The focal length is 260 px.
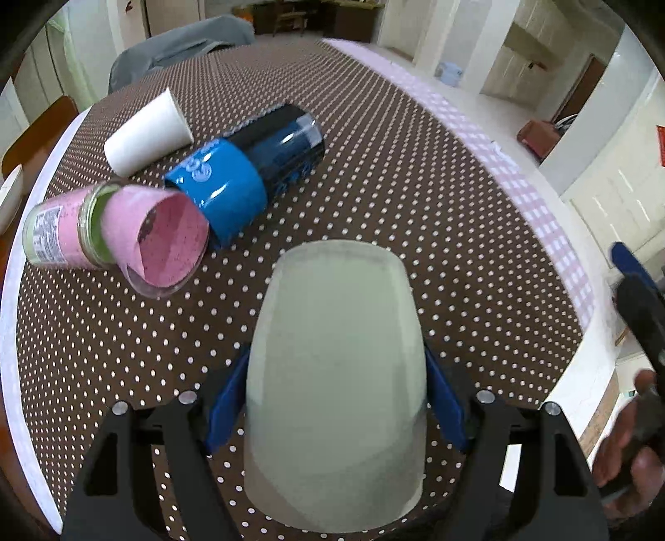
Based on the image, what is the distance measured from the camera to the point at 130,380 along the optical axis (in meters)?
0.120

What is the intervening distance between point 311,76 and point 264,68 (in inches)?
3.71

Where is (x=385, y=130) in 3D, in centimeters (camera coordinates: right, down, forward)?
(5.8, -16.7, 24.9)

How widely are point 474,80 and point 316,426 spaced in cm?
336.6

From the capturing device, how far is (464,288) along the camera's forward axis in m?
0.178

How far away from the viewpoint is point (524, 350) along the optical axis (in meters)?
0.160

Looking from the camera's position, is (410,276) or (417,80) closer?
(410,276)

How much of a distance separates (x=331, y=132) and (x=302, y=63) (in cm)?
25.2

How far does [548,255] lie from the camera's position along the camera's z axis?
0.681ft

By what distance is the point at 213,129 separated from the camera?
0.226 metres

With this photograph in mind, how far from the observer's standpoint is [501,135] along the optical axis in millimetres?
1695

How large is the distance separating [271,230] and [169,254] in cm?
7.4

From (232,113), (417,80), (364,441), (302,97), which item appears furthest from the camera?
(417,80)

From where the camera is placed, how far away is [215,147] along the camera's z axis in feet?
0.413

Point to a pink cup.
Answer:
(162,237)

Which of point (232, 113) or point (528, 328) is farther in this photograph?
point (232, 113)

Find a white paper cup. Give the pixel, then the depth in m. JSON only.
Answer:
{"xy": [145, 133], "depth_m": 0.157}

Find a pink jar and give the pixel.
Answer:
(62, 228)

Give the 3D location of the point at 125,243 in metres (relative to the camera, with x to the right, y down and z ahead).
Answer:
(-0.119, -0.021, 0.109)

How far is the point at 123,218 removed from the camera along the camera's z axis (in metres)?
0.109

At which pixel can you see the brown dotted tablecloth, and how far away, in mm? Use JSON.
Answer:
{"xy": [416, 200], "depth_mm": 207}

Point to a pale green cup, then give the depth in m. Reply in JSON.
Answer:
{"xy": [337, 375], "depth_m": 0.069}
